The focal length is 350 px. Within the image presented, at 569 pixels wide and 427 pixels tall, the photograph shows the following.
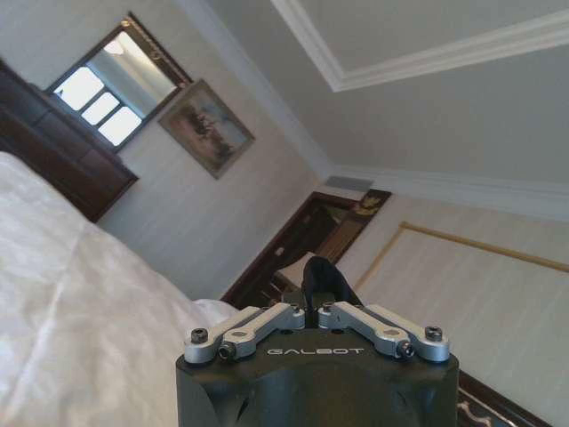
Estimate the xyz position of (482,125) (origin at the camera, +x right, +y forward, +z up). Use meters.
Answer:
(1.251, 2.222, 0.593)

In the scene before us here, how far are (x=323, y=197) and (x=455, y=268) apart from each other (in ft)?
6.204

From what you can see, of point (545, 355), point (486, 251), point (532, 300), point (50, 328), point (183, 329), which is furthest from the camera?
point (486, 251)

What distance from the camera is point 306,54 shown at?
2.817 meters

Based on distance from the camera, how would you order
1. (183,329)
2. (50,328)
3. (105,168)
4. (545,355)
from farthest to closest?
(105,168)
(545,355)
(183,329)
(50,328)

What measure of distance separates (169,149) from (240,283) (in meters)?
1.581

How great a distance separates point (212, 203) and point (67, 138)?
4.767 ft

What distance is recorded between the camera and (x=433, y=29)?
204.7 cm

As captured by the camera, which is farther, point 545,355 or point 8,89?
point 8,89

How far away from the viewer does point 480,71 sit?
191.9 cm

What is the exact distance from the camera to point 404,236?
9.114 ft

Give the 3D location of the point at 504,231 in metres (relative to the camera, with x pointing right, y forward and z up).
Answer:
(1.405, 2.243, -0.083)

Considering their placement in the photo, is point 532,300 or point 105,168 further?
point 105,168

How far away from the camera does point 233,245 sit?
3850 millimetres

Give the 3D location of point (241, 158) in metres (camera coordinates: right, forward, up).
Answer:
(-0.476, 3.717, 0.635)

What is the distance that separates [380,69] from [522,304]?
5.898 feet

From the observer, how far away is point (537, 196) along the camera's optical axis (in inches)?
89.20

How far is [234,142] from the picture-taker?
364.1cm

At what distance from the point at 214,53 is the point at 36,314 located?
339.1 cm

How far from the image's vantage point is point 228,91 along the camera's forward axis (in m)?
3.514

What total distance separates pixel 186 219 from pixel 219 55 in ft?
5.399

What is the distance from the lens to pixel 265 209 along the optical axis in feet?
12.994

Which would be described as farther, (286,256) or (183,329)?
(286,256)
